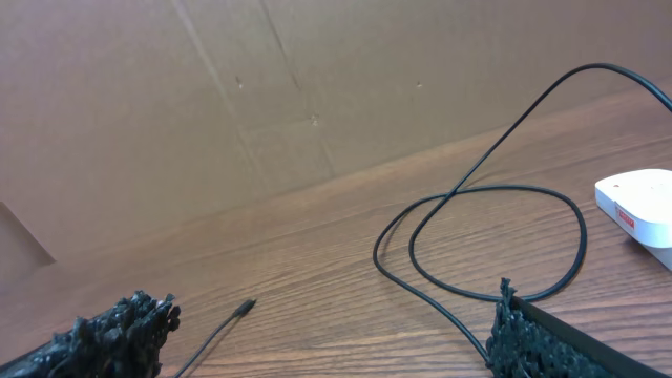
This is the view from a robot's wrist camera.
- sideways move to the socket seen at [641, 205]: 0.235 metres to the right
- sensor-to-socket seen at [641, 205] distance: 0.259 metres
